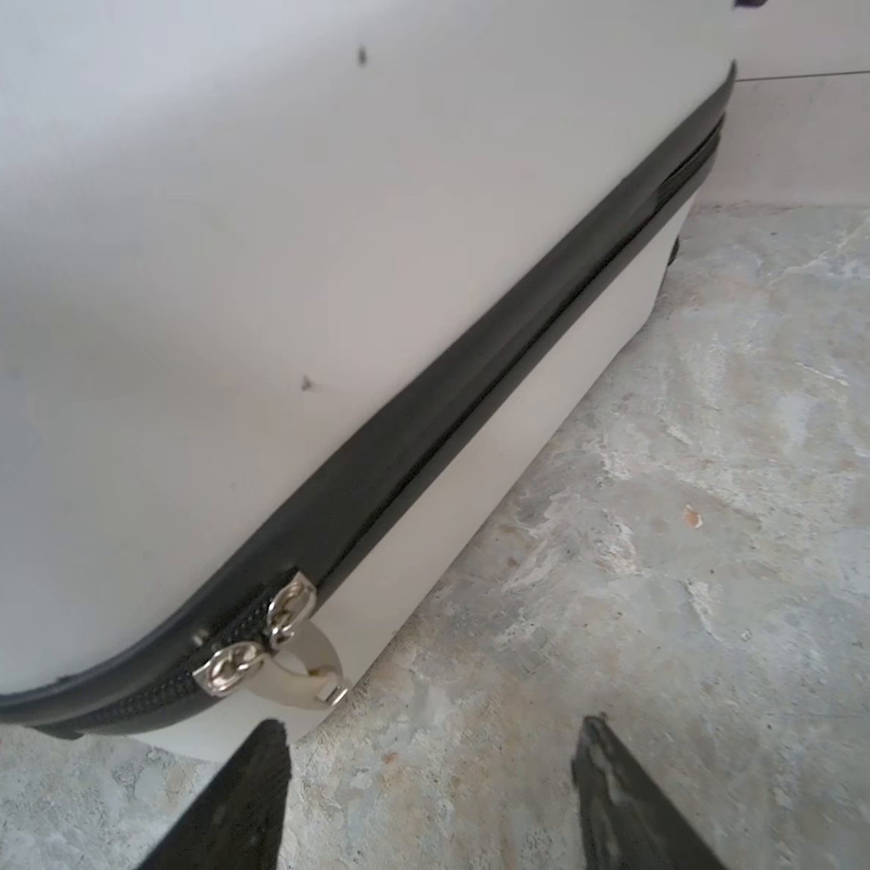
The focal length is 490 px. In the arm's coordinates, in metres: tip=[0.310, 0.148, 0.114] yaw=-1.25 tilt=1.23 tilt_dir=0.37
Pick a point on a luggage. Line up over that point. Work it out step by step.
Luggage: at (200, 285)
Spot straight below the gripper: (461, 845)
Gap right in the image: about -0.022 m
Gap up in the image: about 0.045 m
Image right, in the arm's axes = (cos(yaw), sin(yaw)) = (cos(-1.25), sin(-1.25)) = (0.315, -0.949)
Image up, in the arm's axes = (-sin(yaw), cos(yaw)) = (0.949, 0.315)
Move = gap right * image right + gap up * image up = -0.022 * (0.315, -0.949) + 0.045 * (0.949, 0.315) = (0.036, 0.035) m
Goal = tip + move = (0.310, 0.148) + (0.036, 0.035) = (0.346, 0.183) m
Length of the move = sqrt(0.036^2 + 0.035^2) = 0.050 m
Lined up already (within 0.02 m)? 0.050 >= 0.02, so no
